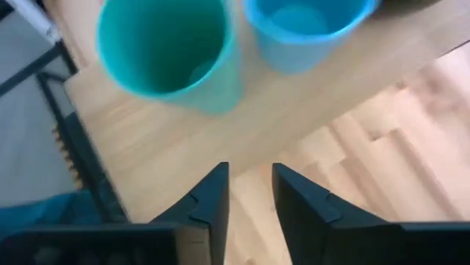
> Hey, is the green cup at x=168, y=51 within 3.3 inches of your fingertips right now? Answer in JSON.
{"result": false}
